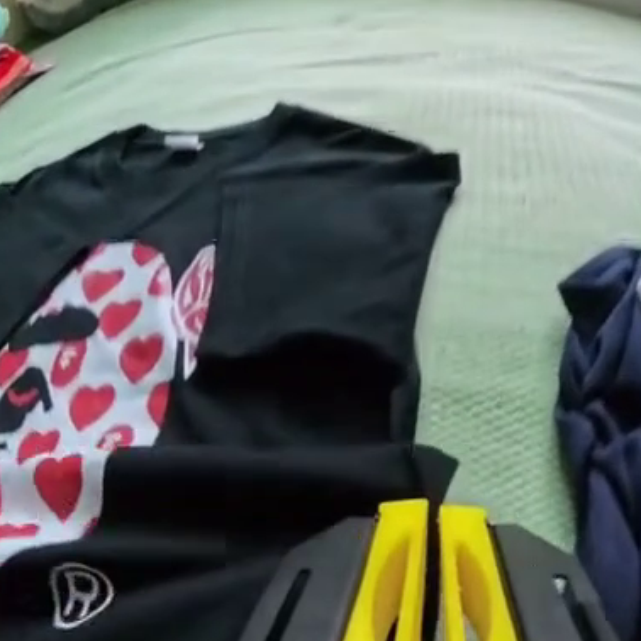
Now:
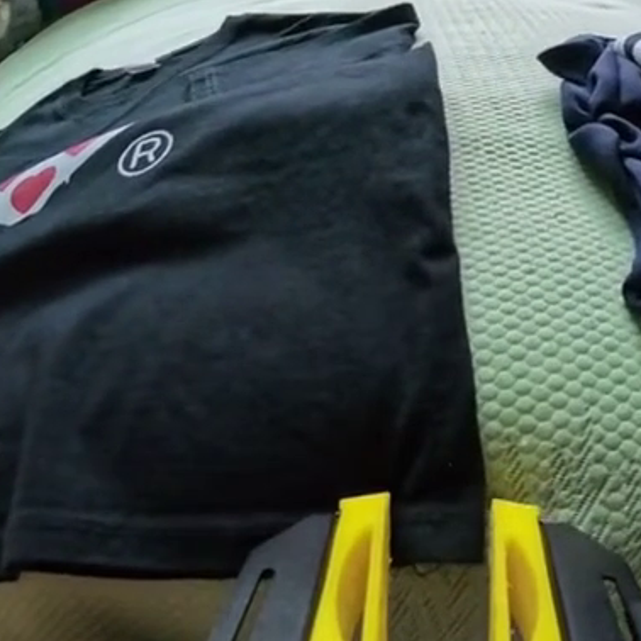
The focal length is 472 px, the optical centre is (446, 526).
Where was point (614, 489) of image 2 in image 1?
out of view
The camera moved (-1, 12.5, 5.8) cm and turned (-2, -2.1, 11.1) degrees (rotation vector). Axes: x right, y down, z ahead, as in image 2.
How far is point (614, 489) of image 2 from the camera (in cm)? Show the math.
Match in image 1: out of view, so can't triangulate
Estimated depth: about 17.0 cm
